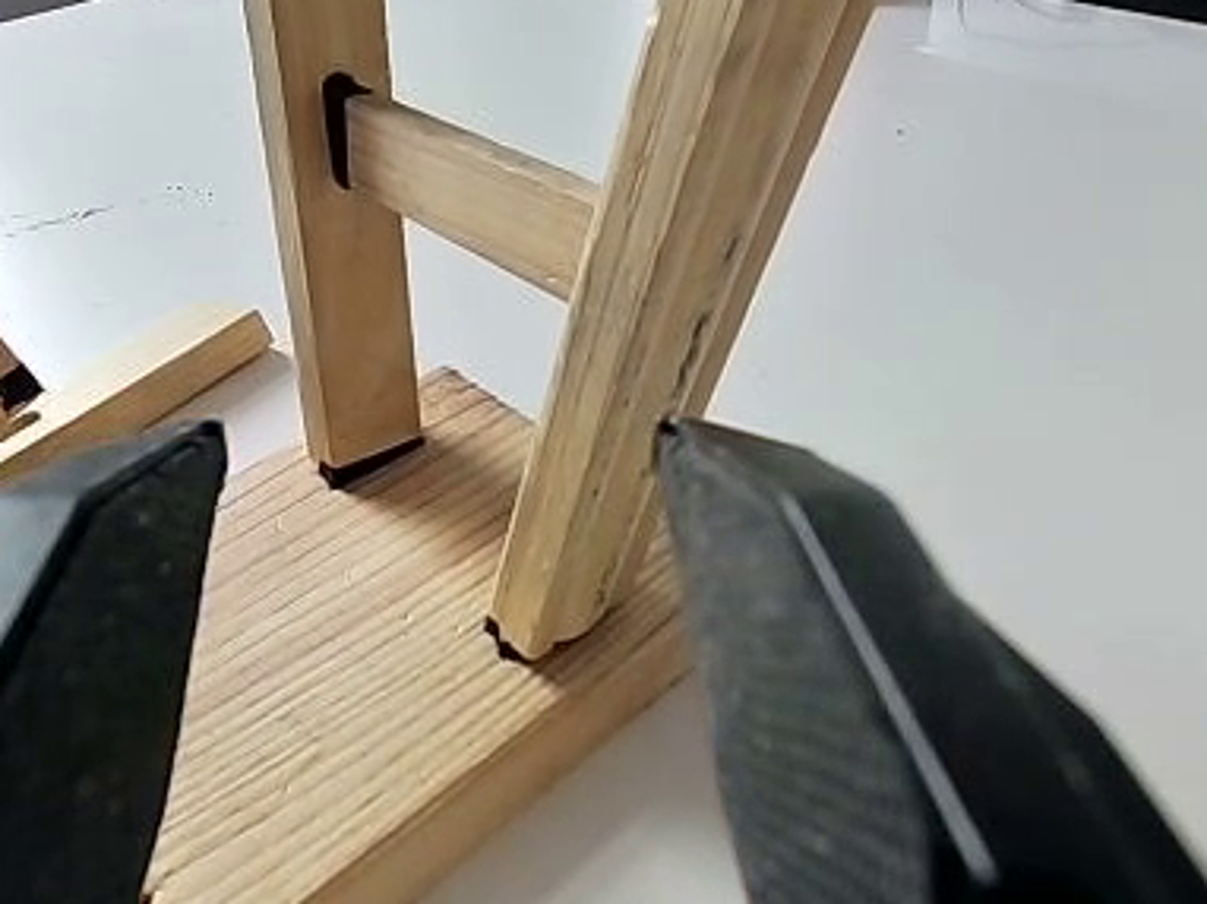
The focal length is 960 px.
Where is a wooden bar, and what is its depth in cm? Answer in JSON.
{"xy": [516, 210], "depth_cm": 20.7}
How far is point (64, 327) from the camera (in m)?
0.425
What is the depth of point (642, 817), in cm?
22.7
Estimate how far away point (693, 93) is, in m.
0.145
